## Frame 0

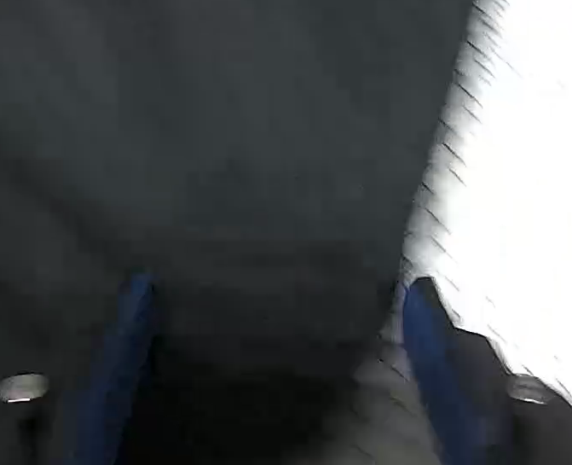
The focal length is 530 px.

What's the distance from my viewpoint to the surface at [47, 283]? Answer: 12.7 cm.
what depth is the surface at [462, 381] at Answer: 8.2 cm.
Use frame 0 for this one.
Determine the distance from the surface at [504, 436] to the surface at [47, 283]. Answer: 11.1 cm.
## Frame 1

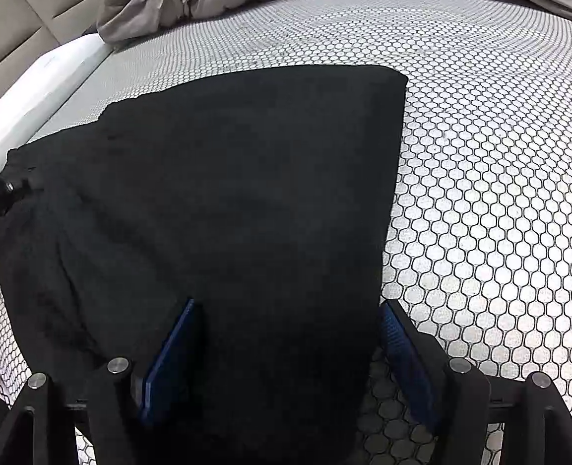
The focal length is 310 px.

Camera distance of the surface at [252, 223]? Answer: 18.1 cm.
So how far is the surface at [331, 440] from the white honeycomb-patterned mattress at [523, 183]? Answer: 18.2 cm.
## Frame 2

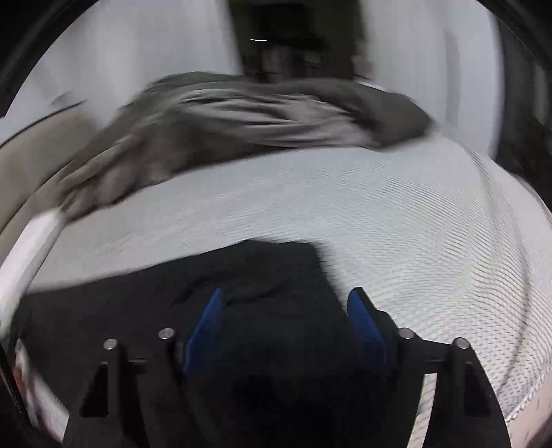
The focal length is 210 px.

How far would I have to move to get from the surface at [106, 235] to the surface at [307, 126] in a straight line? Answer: 67.9 cm.
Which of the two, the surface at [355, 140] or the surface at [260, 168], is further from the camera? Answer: The surface at [355, 140].
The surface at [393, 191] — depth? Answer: 36.0 cm.
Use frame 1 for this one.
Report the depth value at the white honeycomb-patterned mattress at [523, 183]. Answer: 14.7 cm.
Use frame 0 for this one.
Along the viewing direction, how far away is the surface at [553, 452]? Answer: 6.2 cm.
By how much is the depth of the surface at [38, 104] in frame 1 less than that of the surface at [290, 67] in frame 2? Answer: 232.1 cm.
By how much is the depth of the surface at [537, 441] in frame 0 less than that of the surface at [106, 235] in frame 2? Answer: 37.4 cm.
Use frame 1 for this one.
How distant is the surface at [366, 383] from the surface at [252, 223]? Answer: 11.0 cm.
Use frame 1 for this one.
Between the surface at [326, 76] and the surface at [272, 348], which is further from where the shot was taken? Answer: The surface at [326, 76].
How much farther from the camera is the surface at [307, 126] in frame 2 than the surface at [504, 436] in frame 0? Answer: 52.5 cm.
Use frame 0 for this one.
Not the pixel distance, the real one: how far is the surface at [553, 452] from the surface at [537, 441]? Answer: 0.3 cm.
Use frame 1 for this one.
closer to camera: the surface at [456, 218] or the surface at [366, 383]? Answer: The surface at [366, 383].
